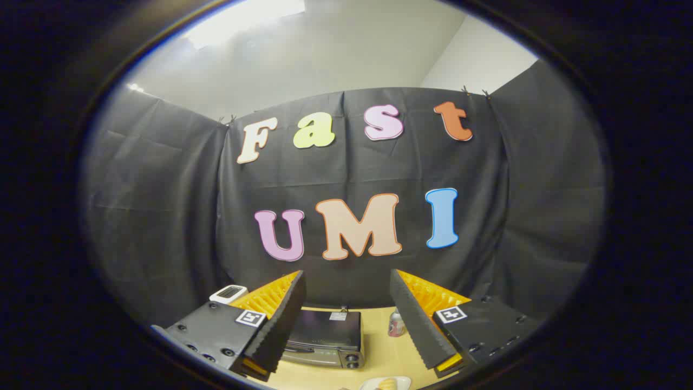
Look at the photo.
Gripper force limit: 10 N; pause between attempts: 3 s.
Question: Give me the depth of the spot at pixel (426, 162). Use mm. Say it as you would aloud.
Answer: seven hundred ten millimetres

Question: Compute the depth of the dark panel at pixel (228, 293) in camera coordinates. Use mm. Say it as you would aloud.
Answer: five hundred seventy-three millimetres

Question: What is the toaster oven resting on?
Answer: The toaster oven is on the light-coloured table.

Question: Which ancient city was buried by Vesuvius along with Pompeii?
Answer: Herculaneum

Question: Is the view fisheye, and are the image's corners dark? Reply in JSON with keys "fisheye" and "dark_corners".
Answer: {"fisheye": true, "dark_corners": true}

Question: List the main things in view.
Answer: Colourful letters, black curtains, gripper jaws, toaster oven, table

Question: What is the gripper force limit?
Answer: 10 N

